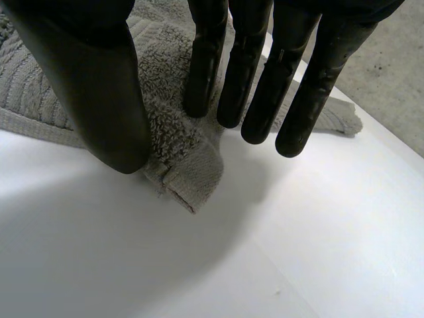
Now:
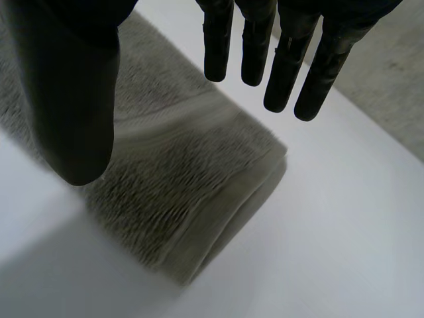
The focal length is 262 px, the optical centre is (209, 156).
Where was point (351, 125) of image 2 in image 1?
out of view
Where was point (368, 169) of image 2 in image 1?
out of view
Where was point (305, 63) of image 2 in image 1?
[371, 116]
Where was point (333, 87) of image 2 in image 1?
[407, 145]
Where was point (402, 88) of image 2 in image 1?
out of view
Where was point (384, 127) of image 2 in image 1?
out of view
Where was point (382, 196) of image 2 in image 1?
out of view
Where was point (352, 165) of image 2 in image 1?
out of view
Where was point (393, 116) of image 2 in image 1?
out of view
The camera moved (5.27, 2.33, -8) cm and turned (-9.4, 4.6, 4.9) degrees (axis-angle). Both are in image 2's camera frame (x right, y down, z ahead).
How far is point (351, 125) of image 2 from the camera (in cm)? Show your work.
Match in image 1: out of view, so can't triangulate
Depth ≈ 49.7 cm
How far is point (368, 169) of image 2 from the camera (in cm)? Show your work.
Match in image 1: out of view, so can't triangulate
Depth ≈ 40.7 cm
